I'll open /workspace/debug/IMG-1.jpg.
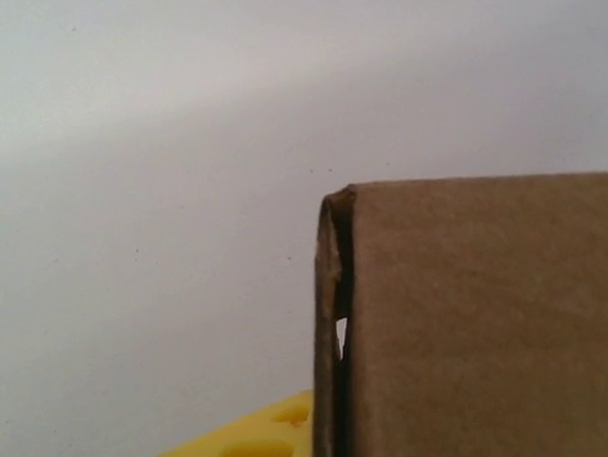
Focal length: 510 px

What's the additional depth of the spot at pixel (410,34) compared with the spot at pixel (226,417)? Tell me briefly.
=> Around 3.5 inches deeper.
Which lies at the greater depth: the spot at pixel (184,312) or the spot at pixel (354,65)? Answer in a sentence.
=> The spot at pixel (354,65) is further.
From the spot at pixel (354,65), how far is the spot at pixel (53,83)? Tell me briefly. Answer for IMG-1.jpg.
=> Roughly 4.8 inches in a straight line.
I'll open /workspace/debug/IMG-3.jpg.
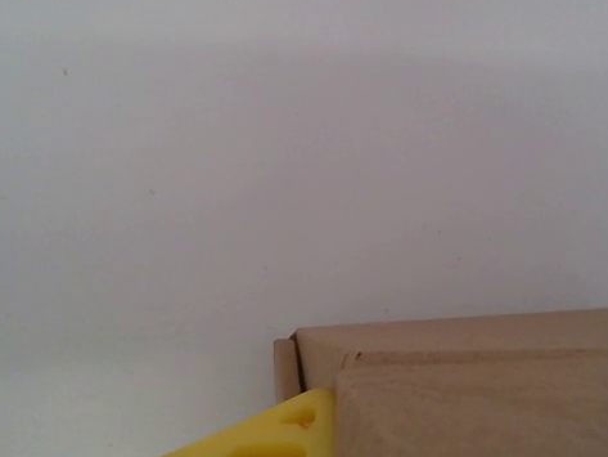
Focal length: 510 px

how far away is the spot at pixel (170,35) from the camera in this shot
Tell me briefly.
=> About 8.4 inches from the camera.
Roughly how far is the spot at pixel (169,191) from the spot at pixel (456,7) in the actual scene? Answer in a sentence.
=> The distance is about 6.3 inches.
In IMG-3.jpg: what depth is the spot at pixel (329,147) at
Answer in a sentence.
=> I'd estimate 8.1 inches.
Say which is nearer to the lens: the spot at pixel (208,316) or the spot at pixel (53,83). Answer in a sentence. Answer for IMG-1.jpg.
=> It's the spot at pixel (208,316).
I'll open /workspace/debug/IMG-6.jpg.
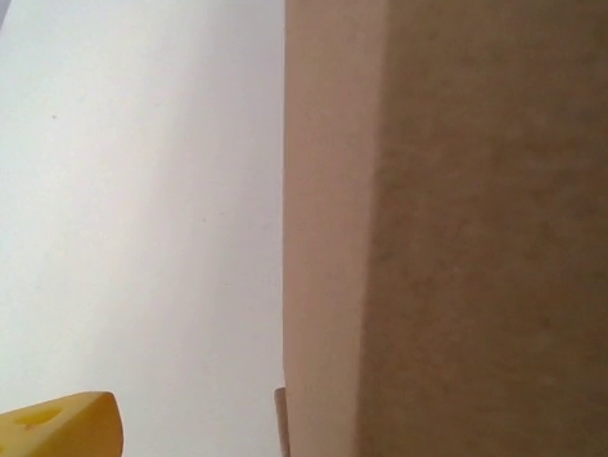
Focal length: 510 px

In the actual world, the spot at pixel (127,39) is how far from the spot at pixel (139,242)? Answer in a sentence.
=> They're about 5.3 inches apart.
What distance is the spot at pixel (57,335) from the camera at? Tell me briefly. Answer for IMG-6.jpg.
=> 12.1 inches, roughly.
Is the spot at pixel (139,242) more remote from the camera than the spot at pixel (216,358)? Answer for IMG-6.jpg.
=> yes
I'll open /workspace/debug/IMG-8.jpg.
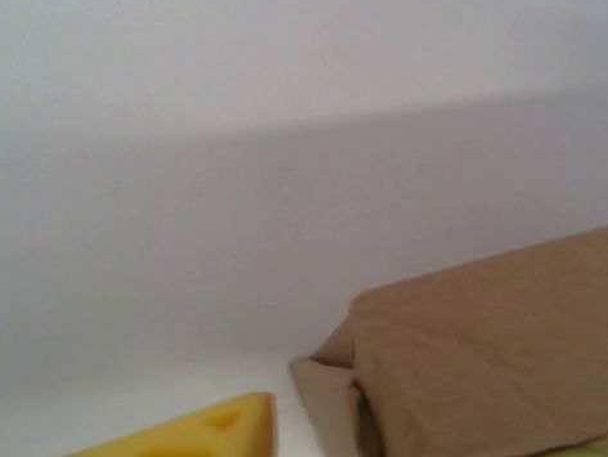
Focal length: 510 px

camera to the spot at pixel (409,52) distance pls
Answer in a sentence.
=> It's about 8.4 inches away.
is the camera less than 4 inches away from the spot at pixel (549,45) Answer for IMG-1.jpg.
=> no
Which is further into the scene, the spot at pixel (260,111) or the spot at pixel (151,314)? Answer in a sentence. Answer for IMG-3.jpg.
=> The spot at pixel (260,111) is further away.
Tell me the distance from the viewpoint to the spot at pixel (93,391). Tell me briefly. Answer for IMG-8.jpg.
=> Depth: 6.8 inches.
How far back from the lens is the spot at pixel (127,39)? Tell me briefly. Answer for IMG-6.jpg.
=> Roughly 12.9 inches from the viewpoint.
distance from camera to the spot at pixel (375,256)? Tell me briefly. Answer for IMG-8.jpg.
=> Close to 7.6 inches.
